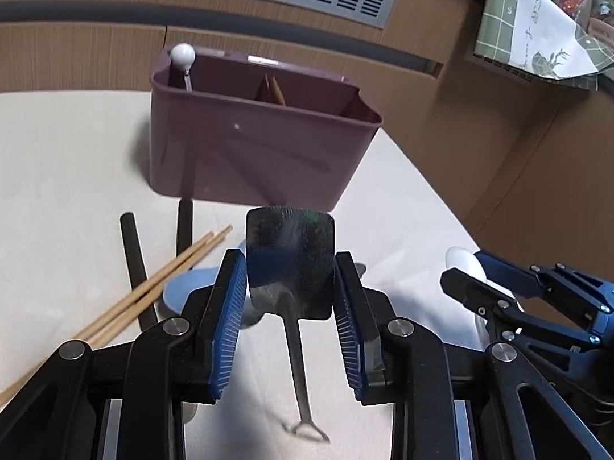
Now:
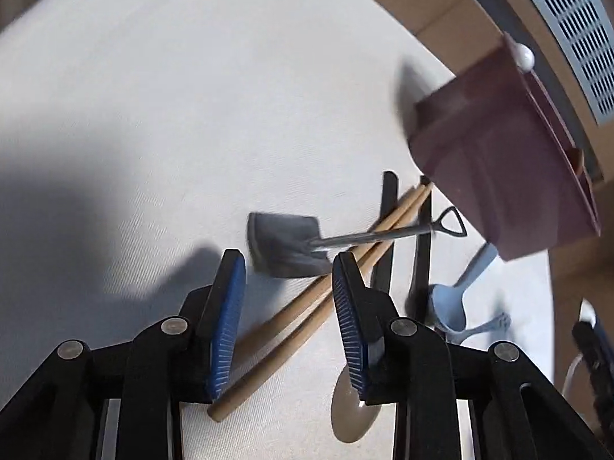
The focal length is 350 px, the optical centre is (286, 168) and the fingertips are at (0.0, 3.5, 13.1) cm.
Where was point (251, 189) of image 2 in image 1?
[15, 278]
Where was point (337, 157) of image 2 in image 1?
[76, 228]
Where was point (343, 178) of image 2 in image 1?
[84, 239]
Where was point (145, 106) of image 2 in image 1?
out of view
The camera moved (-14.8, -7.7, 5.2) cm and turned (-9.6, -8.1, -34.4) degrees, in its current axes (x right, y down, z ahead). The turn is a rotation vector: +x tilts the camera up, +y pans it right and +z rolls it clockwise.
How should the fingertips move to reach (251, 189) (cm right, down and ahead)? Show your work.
In image 1: (15, 278)
Lens distortion: too large to triangulate
Estimated depth: about 15.9 cm
Right of the camera = (x - centre x) * depth / focal length = (251 - 286) * 15.9 / 350 = -1.6 cm
Down from the camera = (y - centre y) * depth / focal length = (189 - 168) * 15.9 / 350 = 1.0 cm
Offset = (right, down, depth) - fingertips = (-1.6, 1.0, 15.9) - (0.0, 3.5, 13.1) = (-1.6, -2.5, 2.8) cm
Between the fingers? no
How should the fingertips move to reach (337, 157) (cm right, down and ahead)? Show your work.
In image 1: (76, 228)
Lens distortion: too large to triangulate
Estimated depth: about 20.2 cm
Right of the camera = (x - centre x) * depth / focal length = (337 - 286) * 20.2 / 350 = 2.9 cm
Down from the camera = (y - centre y) * depth / focal length = (157 - 168) * 20.2 / 350 = -0.6 cm
Offset = (right, down, depth) - fingertips = (2.9, -0.6, 20.2) - (0.0, 3.5, 13.1) = (2.9, -4.1, 7.1) cm
Between the fingers? no
